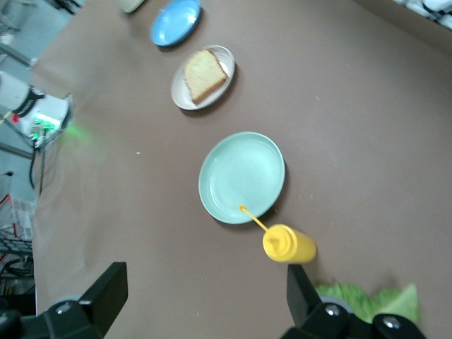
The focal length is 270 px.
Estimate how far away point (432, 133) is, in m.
0.438
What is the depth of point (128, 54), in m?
1.028
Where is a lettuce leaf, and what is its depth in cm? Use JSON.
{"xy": [390, 300], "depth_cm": 37.9}
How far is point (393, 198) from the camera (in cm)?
43.5
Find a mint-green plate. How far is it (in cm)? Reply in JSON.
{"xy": [242, 169], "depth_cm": 59.3}
